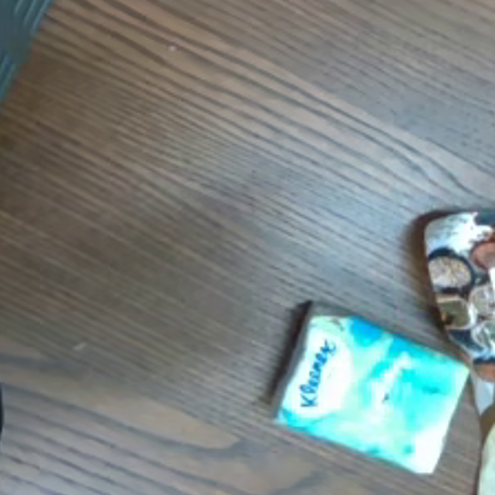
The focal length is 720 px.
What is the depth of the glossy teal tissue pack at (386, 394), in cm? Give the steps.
Real span ≈ 7.4 cm
Opposite edges: (292, 361), (448, 417)
Span in the image = sqrt((448 - 292)^2 + (417 - 361)^2) = 166 px
Distance from the camera = focal length * real span / span in the image = 720 * 7.4 / 166 = 32.1 cm
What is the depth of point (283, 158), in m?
0.339
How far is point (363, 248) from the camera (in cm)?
34.3
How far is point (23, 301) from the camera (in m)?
0.316
